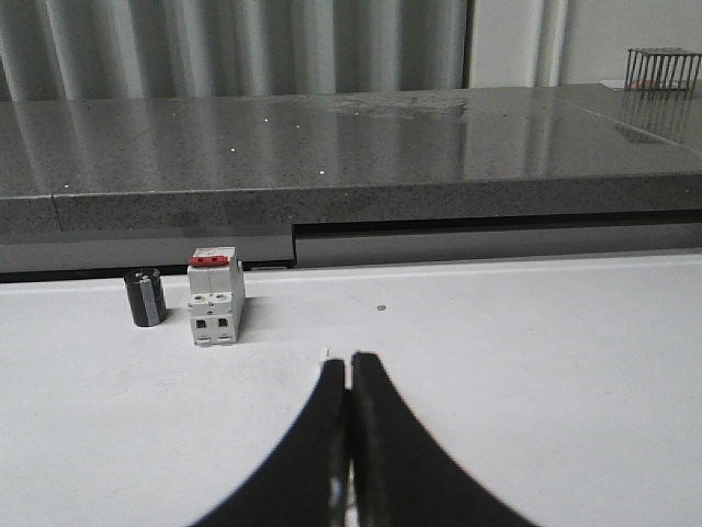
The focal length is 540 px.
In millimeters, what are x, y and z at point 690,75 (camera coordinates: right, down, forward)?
(669, -342, 1061)

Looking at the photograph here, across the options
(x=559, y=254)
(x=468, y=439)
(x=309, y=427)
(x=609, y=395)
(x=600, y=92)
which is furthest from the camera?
(x=600, y=92)

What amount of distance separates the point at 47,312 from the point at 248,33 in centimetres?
74.1

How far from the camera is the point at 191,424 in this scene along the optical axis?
0.378 meters

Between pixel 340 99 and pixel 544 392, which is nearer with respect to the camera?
pixel 544 392

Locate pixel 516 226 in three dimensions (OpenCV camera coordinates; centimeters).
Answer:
(18.5, -2.6, 59.6)

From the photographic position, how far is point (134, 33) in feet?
3.443

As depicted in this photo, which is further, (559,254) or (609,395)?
(559,254)

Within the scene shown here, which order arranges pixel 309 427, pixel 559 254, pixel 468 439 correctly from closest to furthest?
1. pixel 309 427
2. pixel 468 439
3. pixel 559 254

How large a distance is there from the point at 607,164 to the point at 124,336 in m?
0.521

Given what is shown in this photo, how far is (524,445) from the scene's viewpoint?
354mm

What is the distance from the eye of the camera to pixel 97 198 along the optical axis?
0.540 meters

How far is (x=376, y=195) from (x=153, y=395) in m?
0.280

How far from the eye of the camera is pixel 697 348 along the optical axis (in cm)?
44.3

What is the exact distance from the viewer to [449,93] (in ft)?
3.478

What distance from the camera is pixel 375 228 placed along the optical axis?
0.591 metres

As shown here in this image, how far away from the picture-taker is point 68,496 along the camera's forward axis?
0.326 m

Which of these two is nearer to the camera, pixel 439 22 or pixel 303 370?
pixel 303 370

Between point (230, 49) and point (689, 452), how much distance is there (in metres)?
1.043

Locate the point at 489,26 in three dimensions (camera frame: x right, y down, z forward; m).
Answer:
(0.284, -0.446, 1.085)

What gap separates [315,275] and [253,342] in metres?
0.128

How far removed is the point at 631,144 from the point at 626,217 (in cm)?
12.6

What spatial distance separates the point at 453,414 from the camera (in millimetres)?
380
